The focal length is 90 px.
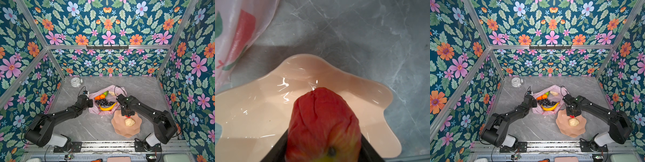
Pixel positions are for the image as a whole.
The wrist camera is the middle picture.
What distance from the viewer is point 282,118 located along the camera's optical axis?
0.519 feet

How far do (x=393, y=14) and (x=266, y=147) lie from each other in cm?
28.9

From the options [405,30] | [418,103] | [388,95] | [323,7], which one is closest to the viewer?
[388,95]

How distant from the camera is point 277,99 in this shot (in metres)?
0.140

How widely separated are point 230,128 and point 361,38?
217 millimetres

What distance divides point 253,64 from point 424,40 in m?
0.289

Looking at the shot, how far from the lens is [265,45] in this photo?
131 millimetres

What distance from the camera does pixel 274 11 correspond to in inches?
4.69

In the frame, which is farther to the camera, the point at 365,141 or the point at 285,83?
the point at 285,83

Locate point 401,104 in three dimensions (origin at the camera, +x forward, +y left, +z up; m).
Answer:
(0.196, -0.167, -0.047)

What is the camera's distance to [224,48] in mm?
81

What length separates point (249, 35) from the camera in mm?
92

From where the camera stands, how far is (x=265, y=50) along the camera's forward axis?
133 mm

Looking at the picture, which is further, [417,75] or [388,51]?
[417,75]

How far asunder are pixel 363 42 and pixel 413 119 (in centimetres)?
21.2

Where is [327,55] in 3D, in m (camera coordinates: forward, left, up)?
(0.146, -0.008, 0.039)

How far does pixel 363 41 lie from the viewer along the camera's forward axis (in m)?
0.146
